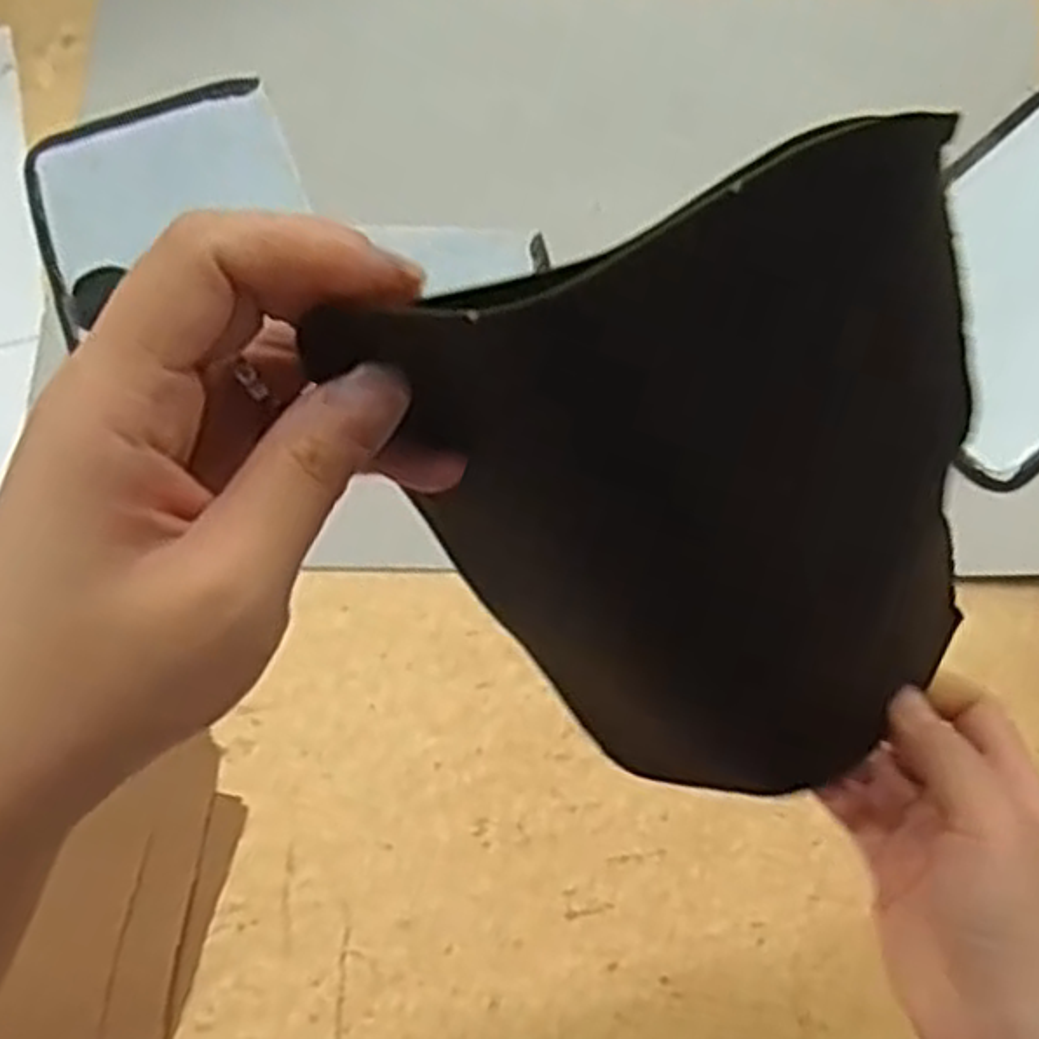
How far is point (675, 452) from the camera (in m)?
0.284
